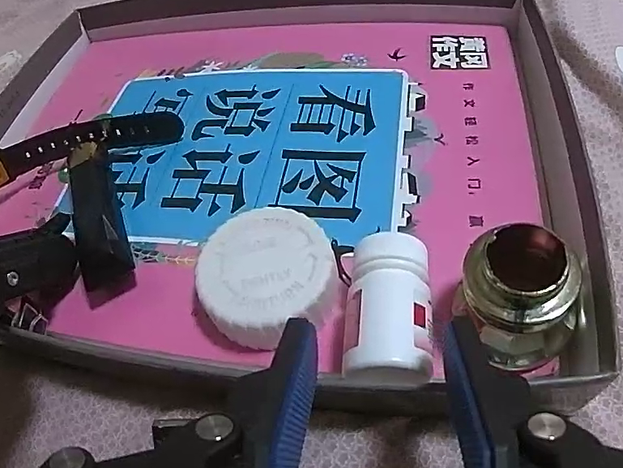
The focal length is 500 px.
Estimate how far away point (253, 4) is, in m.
0.281
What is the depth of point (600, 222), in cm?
15.4
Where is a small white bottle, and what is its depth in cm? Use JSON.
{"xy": [386, 312], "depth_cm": 14.1}
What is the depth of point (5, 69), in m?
0.283
